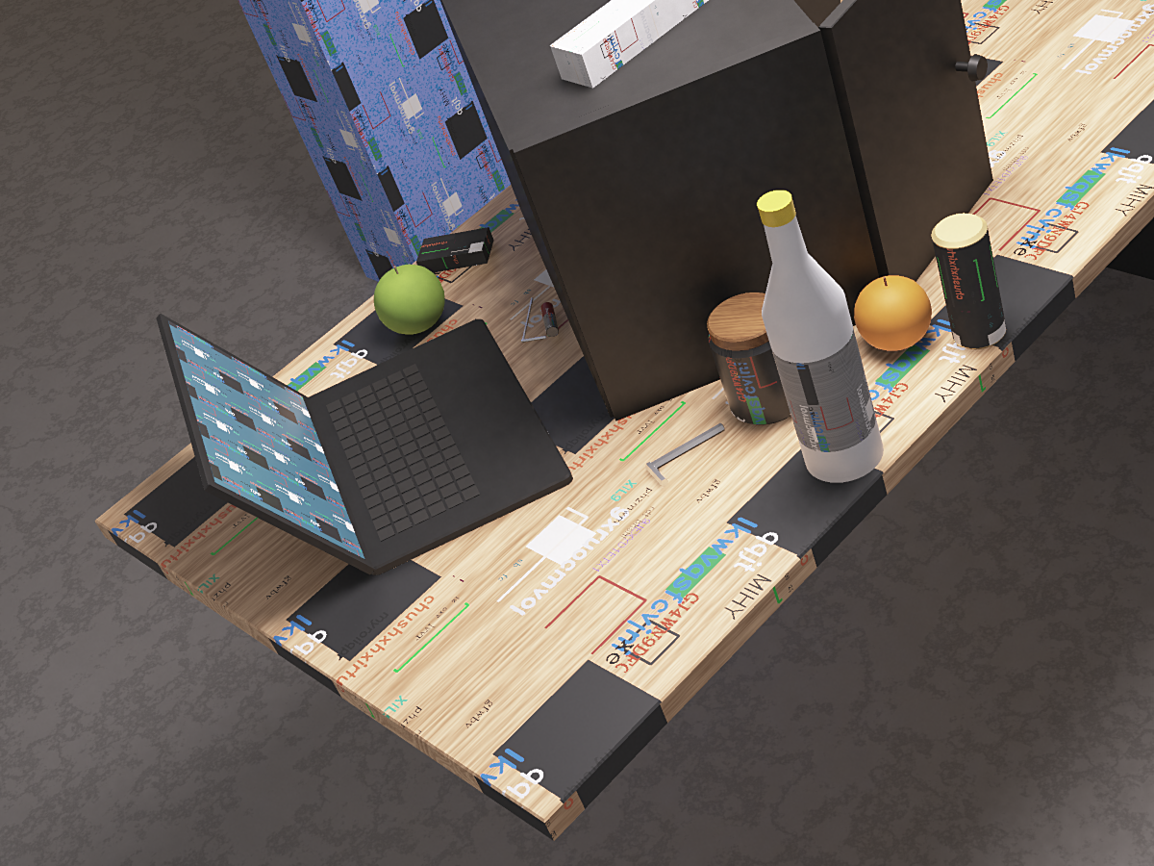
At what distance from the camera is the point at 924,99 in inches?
71.18

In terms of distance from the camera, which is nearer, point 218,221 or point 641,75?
point 641,75

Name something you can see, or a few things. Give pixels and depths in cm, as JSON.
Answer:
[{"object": "jar", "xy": [746, 360], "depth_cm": 171.8}, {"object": "battery", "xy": [549, 319], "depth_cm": 199.9}]

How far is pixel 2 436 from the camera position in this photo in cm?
343.1

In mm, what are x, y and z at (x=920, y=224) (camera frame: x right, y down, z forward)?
(358, -217, 1855)

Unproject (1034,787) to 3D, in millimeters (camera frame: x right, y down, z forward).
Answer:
(552, 428, 2149)

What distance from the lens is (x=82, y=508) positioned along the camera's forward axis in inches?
124.92

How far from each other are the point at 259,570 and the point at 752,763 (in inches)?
30.52

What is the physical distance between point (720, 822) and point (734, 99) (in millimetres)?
993

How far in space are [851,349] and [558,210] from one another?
31.0 centimetres

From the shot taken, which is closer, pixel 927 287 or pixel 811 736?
pixel 927 287

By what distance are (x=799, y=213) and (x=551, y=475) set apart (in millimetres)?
360

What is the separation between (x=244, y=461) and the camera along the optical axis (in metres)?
1.757

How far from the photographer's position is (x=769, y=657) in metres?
2.429

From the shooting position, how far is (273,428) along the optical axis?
74.02 inches

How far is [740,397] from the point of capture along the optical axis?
1.757 meters

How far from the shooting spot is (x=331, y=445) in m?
1.949
